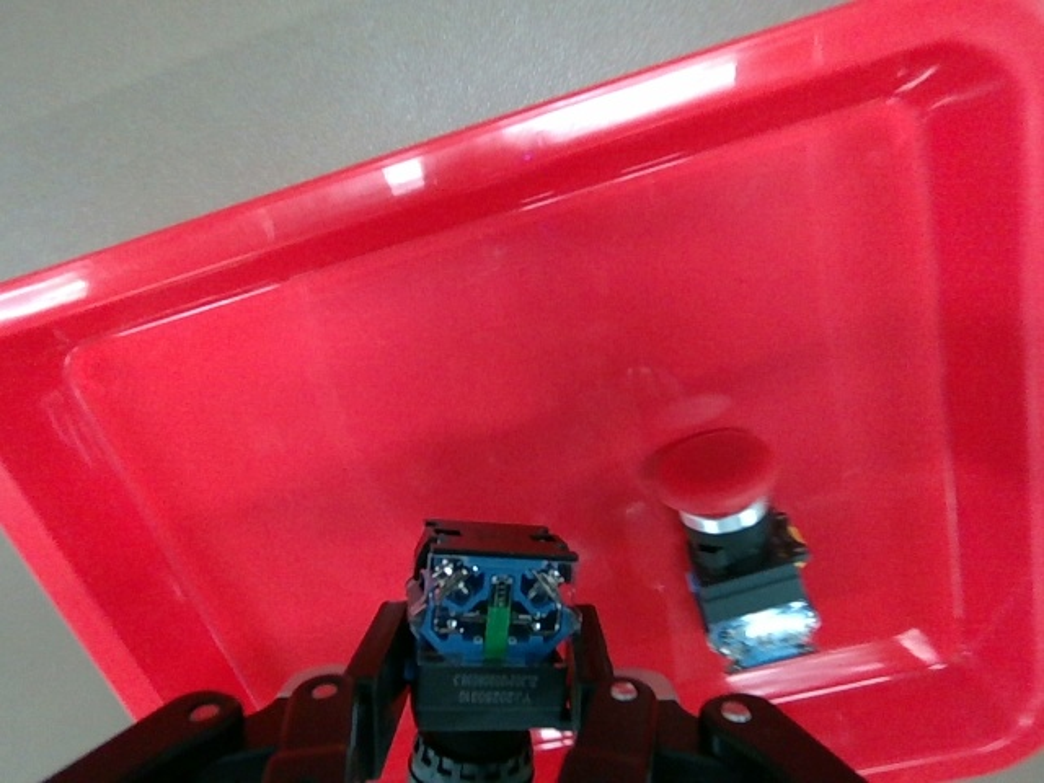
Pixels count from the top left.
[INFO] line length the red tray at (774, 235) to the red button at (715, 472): 8.0 centimeters
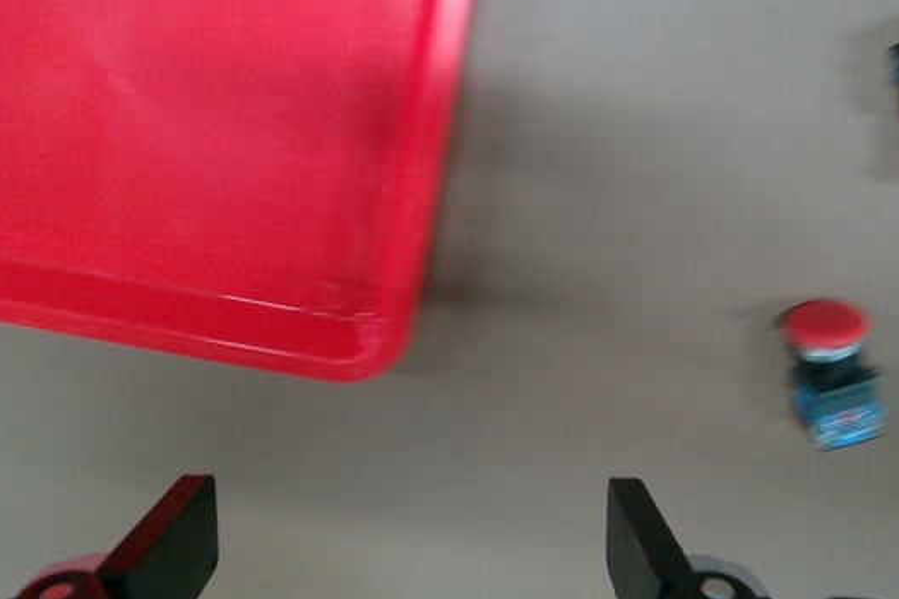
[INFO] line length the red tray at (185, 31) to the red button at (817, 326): 36.9 centimeters
